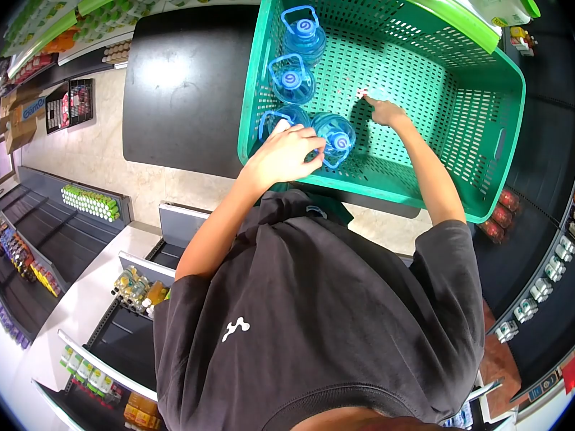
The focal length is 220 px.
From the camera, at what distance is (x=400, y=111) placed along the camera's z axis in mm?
425

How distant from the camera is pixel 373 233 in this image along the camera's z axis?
165.6 centimetres

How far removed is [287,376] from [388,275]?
0.211m

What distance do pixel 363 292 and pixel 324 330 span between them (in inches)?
3.31

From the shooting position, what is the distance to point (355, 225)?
5.354ft

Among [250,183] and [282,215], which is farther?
[282,215]

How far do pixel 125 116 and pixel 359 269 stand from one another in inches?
36.38

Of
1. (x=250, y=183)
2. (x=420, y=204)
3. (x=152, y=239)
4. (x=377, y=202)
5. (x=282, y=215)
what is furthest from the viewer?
(x=152, y=239)

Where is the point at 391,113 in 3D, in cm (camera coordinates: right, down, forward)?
(24.0, -23.6, 43.1)

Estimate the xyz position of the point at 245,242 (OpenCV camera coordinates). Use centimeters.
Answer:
(-8.8, 5.5, 45.3)

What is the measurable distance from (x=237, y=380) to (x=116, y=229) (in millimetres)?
2000

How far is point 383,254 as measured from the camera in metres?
0.345

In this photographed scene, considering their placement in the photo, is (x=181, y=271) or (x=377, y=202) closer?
(x=181, y=271)

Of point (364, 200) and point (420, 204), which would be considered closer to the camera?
point (420, 204)

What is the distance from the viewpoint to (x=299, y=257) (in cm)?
33.6

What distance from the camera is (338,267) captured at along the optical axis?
311 mm

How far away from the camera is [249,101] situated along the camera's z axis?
32.7cm

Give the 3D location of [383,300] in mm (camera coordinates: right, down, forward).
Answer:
(120, 107, 244)

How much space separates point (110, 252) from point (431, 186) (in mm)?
1898

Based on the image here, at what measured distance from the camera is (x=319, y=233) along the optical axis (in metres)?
0.384

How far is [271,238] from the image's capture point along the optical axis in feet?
1.188

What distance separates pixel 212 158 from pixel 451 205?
67.4 cm

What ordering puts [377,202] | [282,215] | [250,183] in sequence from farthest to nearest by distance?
[377,202], [282,215], [250,183]
